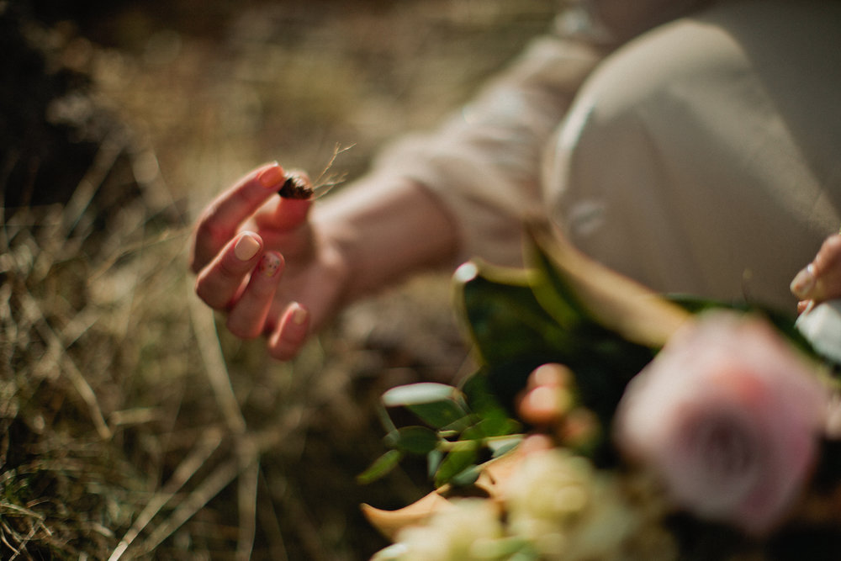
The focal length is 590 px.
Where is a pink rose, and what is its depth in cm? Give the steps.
Position in the image: (726, 420)
Opposite edges: (690, 325), (766, 531)
Span in pixels = sqrt((766 - 690)**2 + (531 - 325)**2) = 220 px
Physical span ~ 7.5 cm
Distance = focal length * physical span / span in pixels = 590 * 7.5 / 220 = 20.1 cm
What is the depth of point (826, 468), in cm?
22.8
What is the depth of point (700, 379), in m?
0.198
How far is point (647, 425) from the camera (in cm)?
20.3
